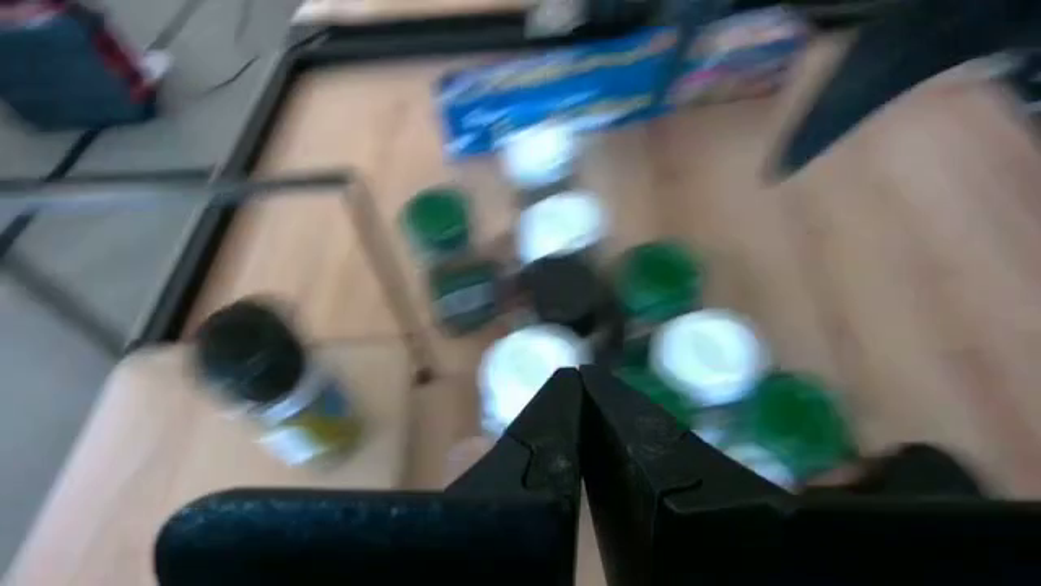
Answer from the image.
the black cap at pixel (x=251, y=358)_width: 45 mm
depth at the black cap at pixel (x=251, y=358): 211 mm
